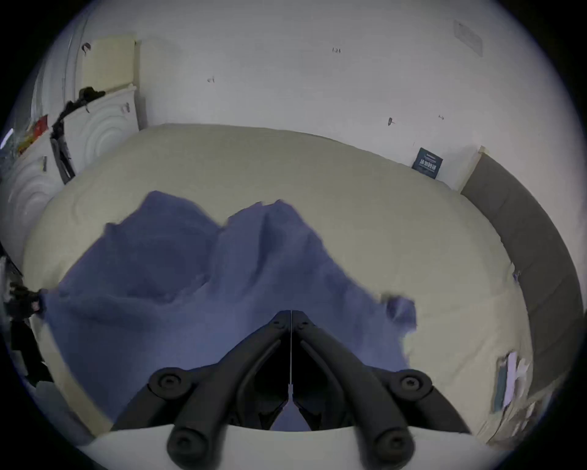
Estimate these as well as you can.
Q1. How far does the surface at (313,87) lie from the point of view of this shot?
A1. 623 millimeters

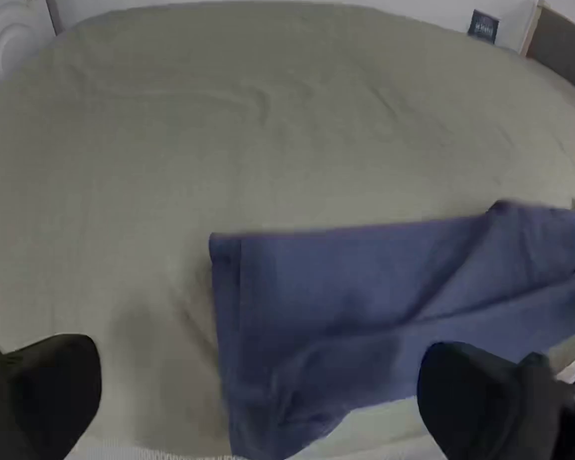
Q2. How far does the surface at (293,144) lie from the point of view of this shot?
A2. 273 millimeters

